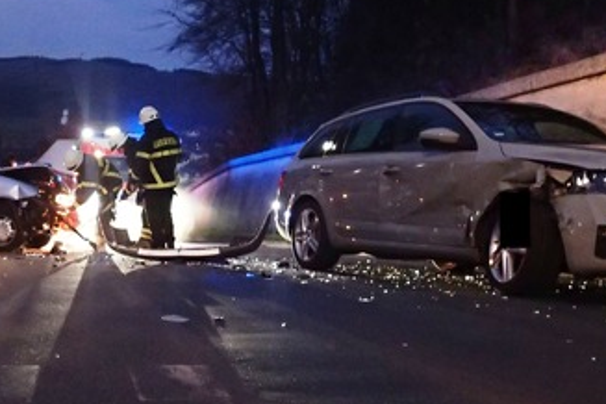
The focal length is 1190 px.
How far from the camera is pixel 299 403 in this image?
545 centimetres

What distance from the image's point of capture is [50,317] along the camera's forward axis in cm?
842

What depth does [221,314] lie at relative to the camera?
8.67 meters

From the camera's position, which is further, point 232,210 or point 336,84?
point 336,84

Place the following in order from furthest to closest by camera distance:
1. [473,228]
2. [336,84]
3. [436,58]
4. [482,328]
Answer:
[336,84] → [436,58] → [473,228] → [482,328]

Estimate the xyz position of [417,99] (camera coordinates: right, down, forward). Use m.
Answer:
(1.08, -0.96, 11.40)

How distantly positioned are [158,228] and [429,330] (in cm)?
799

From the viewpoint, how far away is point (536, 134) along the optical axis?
1037 cm

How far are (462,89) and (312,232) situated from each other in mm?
10880

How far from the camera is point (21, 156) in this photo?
7171 centimetres

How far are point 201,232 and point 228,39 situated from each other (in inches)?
578

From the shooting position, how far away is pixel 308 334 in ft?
25.1

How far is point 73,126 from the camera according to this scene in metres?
52.4

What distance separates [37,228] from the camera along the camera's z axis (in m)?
16.7

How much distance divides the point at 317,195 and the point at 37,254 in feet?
16.5

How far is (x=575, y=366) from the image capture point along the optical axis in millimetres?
6594

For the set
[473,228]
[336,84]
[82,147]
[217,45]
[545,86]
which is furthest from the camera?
[217,45]

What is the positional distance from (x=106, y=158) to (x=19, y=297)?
30.0 ft

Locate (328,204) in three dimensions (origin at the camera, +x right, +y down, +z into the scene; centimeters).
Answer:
(26, 3, 1217)

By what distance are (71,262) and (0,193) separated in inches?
104

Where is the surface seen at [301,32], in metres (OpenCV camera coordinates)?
(-0.08, -5.38, 38.29)

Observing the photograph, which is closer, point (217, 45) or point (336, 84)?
point (336, 84)

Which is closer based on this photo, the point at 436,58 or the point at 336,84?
the point at 436,58
